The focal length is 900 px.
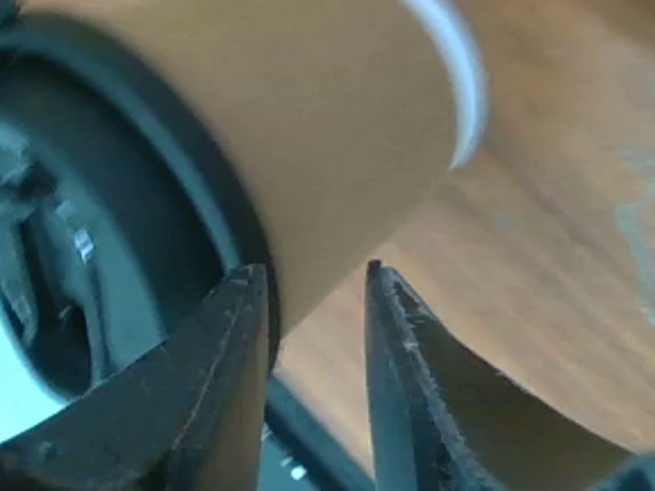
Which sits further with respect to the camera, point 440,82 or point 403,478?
point 440,82

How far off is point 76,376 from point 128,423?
109 millimetres

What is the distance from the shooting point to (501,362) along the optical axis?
0.261 metres

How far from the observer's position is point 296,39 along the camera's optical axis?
0.176 m

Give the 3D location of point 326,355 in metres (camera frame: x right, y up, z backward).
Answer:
(-0.001, -0.038, -0.321)

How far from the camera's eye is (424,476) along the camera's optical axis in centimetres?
8.7

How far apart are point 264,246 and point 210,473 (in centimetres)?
6.6

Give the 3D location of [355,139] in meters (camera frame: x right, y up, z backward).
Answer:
(0.006, 0.021, -0.178)

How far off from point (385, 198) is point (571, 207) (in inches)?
2.23

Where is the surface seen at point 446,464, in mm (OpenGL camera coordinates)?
(10, -18, -76)

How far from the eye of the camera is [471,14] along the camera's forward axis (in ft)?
0.696

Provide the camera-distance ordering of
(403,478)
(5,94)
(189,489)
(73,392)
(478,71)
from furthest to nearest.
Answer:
(478,71) → (73,392) → (5,94) → (403,478) → (189,489)

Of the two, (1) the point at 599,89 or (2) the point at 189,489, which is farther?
(1) the point at 599,89

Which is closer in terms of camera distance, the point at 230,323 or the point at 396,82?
the point at 230,323

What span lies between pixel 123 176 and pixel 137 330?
28mm

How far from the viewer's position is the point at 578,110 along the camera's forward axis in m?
0.205

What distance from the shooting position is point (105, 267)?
0.519 ft

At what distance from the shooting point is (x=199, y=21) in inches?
6.65

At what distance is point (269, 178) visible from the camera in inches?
6.25

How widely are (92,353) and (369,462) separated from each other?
6.86 inches

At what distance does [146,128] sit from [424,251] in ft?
0.421

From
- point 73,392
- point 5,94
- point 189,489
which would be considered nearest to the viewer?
point 189,489

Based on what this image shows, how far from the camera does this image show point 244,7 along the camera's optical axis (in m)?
0.179
